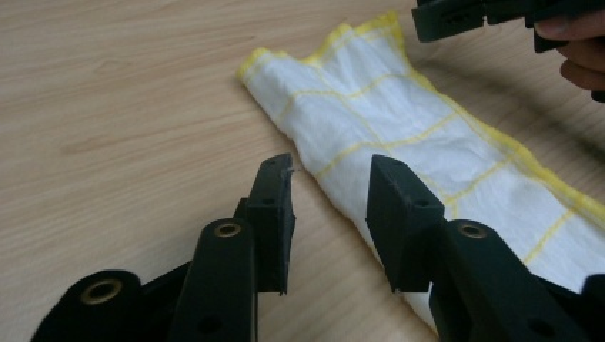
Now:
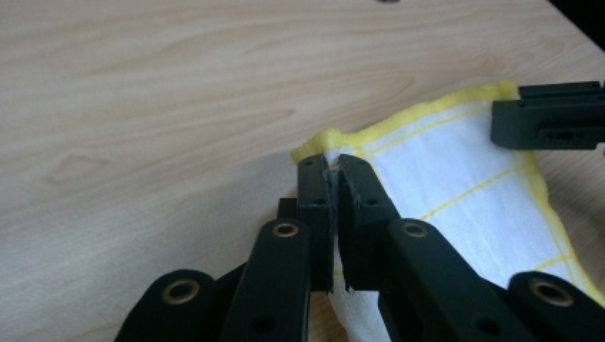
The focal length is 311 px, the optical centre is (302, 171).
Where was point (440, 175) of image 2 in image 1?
[355, 52]
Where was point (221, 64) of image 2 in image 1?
[201, 14]
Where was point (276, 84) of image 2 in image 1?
[240, 23]
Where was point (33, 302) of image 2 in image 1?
[97, 124]
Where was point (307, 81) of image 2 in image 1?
[263, 21]
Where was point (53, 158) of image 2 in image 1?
[97, 62]
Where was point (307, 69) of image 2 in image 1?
[263, 15]
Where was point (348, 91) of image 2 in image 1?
[295, 26]
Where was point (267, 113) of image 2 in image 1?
[235, 38]
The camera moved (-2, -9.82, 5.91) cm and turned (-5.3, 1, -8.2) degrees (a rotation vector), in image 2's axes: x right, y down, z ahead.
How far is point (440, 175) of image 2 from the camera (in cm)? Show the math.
In image 1: (355, 52)
Lens distortion: small
Corrected for the turn = (355, 52) rotated by (5.3, -1, 8.2) degrees = (371, 27)
Disparity in y = 27 - 175 = -148 px
Pixels from centre = 27 - 171 = -144 px
Depth = (focal length · move down - pixels from centre · move ahead) / disparity = (311 · (-9.82) - (-144) · 5.91) / (-148) = (-3054.02 - (-851.04)) / (-148) = -2202.98 / (-148) = 14.9 cm
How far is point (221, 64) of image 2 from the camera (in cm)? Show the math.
In image 1: (201, 14)
Lens distortion: small
Corrected for the turn = (201, 14) rotated by (5.3, -1, 8.2) degrees = (216, -39)
Disparity in y = -39 - 64 = -103 px
Pixels from centre = -39 - 171 = -210 px
Depth = (focal length · move down - pixels from centre · move ahead) / disparity = (311 · (-9.82) - (-210) · 5.91) / (-103) = (-3054.02 - (-1241.1)) / (-103) = -1812.92 / (-103) = 17.6 cm
